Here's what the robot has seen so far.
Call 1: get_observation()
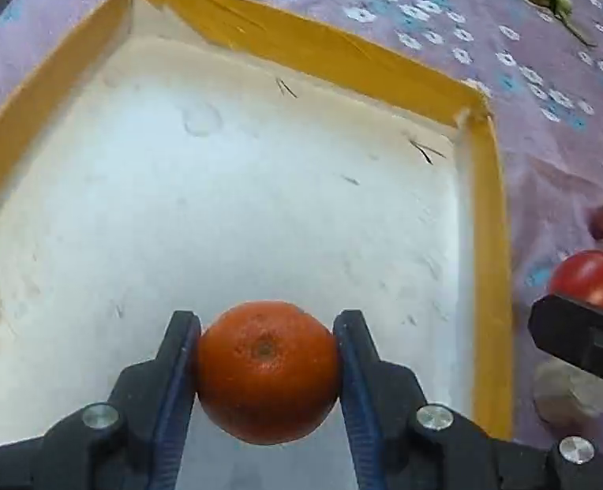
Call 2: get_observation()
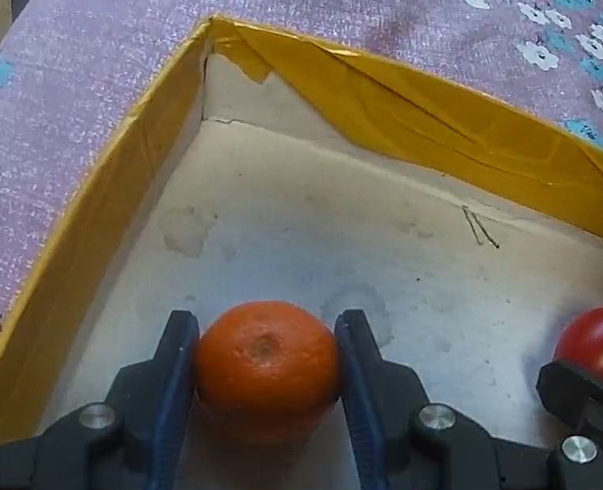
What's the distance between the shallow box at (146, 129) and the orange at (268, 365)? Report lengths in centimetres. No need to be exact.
7

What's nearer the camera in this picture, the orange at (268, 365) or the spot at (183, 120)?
orange at (268, 365)

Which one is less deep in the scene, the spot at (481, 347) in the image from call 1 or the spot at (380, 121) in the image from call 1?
spot at (481, 347) in the image from call 1

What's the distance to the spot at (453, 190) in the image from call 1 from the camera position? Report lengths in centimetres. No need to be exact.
27

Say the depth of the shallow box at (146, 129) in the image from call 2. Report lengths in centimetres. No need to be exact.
12

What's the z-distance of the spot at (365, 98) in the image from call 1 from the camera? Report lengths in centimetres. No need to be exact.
29

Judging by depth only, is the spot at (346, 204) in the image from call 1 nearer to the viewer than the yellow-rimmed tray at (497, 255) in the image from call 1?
No

